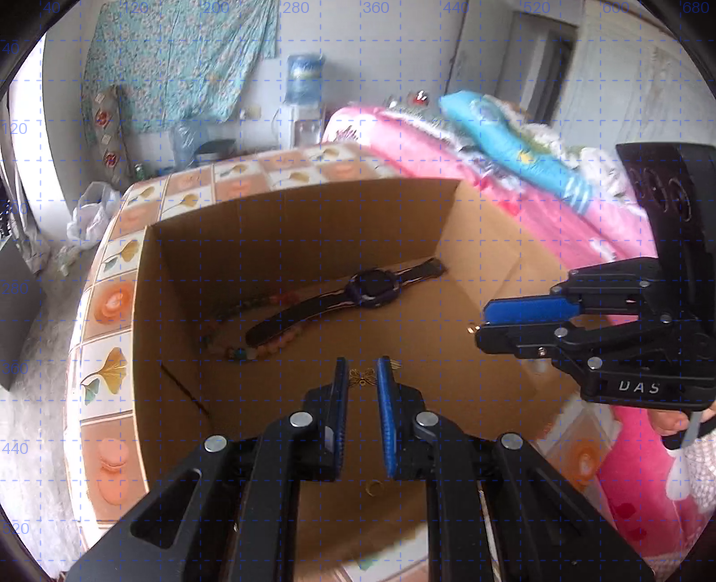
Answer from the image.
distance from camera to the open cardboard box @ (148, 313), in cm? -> 12.2 cm
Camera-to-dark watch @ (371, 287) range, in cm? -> 27.4 cm
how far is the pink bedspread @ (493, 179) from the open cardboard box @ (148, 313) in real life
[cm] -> 59.2 cm
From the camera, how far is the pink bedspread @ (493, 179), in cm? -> 47.9 cm
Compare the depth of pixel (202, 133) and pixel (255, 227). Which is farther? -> pixel (202, 133)
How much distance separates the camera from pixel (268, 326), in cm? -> 23.7 cm
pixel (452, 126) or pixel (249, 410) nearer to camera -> pixel (249, 410)
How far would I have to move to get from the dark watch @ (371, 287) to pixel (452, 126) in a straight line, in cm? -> 60.6 cm
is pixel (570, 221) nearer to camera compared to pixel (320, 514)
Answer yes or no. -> no
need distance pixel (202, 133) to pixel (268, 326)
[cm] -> 180.2 cm
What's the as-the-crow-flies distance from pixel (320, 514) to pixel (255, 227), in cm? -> 22.5 cm
